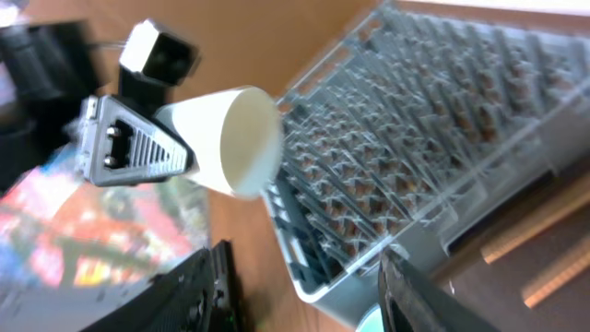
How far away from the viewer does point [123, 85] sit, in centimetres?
That's 25.6 centimetres.
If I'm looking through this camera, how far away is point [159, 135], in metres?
0.193 metres, roughly.
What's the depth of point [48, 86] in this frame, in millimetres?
The depth is 250 millimetres.
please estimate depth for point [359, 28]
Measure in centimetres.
68.5 centimetres.
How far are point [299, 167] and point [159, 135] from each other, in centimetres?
It's about 46.6 centimetres.
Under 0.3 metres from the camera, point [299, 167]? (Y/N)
N
